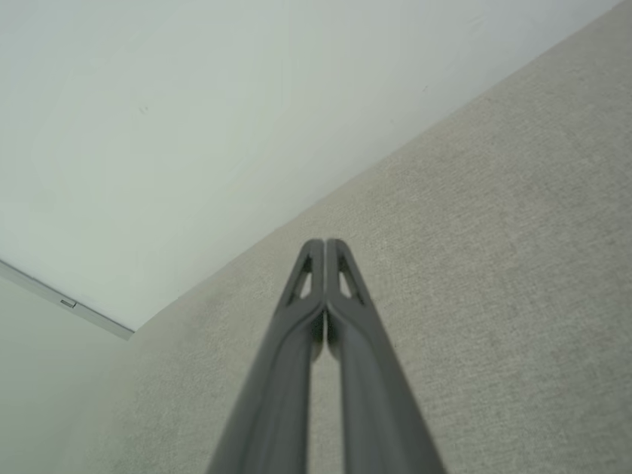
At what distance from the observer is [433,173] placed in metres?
0.348

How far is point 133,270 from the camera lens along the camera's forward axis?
0.928m

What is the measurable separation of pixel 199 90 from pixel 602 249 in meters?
0.596

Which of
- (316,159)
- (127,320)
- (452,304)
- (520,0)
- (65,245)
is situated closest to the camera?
(452,304)

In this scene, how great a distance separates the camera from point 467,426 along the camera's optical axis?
18.9 centimetres

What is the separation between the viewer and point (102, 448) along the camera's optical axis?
470 mm

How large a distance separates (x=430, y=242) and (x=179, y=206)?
618 mm

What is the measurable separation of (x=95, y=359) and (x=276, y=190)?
0.775m

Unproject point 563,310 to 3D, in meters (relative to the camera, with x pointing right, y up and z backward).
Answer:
(0.130, -0.039, -0.190)

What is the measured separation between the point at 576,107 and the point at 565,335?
0.190 m

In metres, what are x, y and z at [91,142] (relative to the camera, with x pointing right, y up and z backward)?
(-0.432, 0.183, -0.696)

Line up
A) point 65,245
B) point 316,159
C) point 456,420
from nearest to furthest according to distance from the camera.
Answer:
point 456,420 < point 316,159 < point 65,245

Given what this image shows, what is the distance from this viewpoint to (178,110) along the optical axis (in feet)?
2.080

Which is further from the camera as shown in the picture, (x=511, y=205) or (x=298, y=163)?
(x=298, y=163)

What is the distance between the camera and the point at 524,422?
0.173 meters

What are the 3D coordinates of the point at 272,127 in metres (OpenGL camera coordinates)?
(-0.076, 0.191, -0.633)

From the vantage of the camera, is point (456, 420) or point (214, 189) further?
point (214, 189)

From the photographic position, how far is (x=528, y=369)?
0.607 feet

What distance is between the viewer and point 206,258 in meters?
0.866

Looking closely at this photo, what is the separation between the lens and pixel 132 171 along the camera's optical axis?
0.729 meters

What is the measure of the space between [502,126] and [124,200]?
734 mm

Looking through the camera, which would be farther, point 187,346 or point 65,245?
point 65,245

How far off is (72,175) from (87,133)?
0.406 feet
